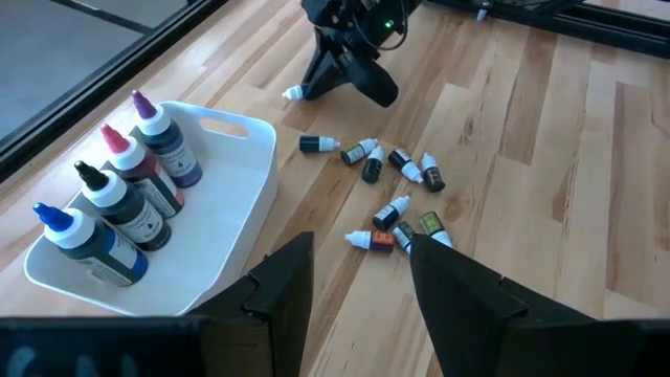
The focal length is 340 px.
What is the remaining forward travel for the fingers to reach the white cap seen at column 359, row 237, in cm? 20.7cm.
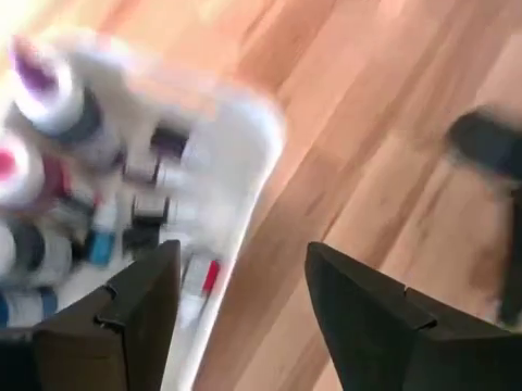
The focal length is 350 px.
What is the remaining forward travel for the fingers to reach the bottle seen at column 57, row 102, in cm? 6.4cm.
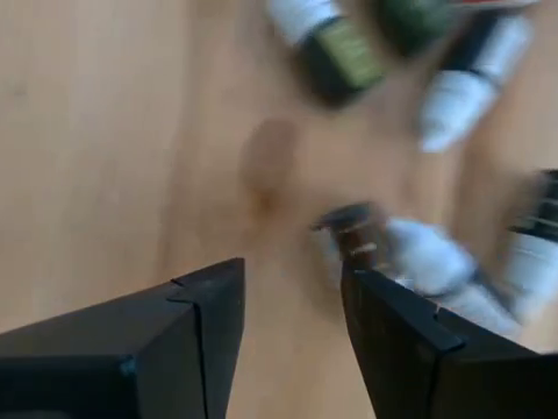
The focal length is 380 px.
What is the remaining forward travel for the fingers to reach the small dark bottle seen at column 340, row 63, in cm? 2.7cm.
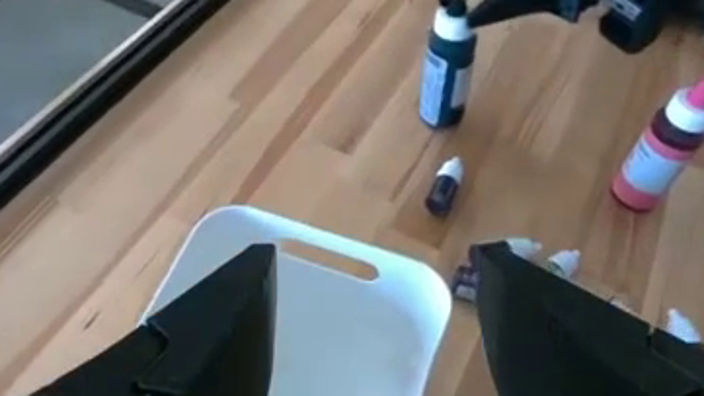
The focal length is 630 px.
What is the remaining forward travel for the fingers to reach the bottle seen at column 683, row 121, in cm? 29.4cm.
